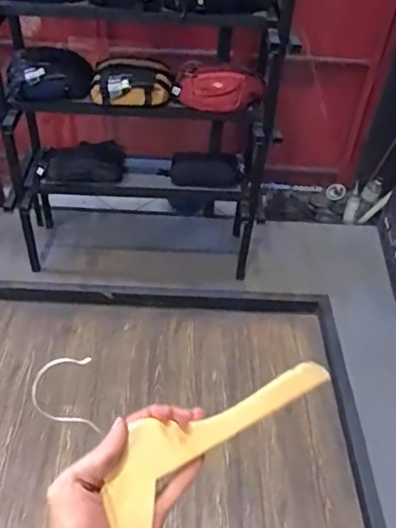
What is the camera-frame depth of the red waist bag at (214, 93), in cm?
163.5
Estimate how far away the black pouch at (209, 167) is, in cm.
187.7
